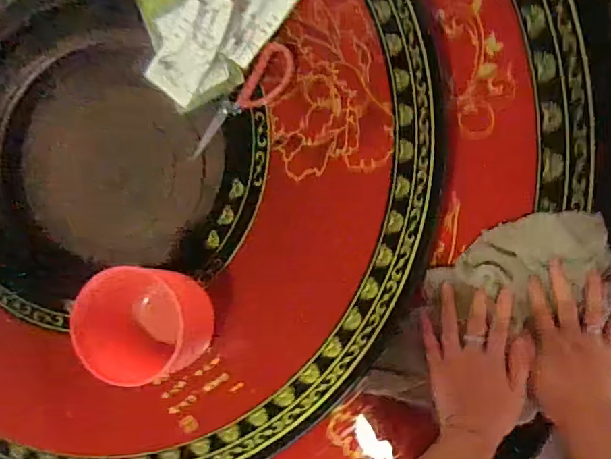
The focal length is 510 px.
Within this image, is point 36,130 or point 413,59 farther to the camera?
point 36,130

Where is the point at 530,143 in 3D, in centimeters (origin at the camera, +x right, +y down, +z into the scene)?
(24.0, -9.3, 52.0)

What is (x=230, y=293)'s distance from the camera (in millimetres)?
566

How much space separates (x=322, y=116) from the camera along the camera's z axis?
55.3cm

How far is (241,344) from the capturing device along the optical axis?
1.847 feet

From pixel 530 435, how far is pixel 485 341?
11.6 centimetres

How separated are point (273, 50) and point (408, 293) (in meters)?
0.28

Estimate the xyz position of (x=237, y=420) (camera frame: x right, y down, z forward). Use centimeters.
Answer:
(-6.9, 20.5, 56.3)

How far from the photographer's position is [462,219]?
540 mm

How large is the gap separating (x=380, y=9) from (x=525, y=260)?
0.29 m

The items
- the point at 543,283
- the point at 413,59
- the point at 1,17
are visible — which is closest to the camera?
the point at 543,283

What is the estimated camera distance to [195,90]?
1.904 feet

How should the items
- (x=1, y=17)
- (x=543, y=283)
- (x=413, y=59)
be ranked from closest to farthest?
(x=543, y=283)
(x=413, y=59)
(x=1, y=17)

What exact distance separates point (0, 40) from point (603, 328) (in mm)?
741

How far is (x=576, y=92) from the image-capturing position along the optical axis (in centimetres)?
50.5

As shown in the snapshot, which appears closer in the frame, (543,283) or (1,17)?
(543,283)

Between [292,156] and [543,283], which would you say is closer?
[543,283]

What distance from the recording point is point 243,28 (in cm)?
56.9

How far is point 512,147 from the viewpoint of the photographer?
0.53 meters

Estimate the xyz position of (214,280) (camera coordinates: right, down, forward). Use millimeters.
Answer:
(-88, 55, 566)

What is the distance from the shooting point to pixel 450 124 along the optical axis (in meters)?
0.55

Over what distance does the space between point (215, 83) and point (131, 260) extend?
0.30m

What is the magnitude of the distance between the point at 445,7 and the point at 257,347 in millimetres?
415
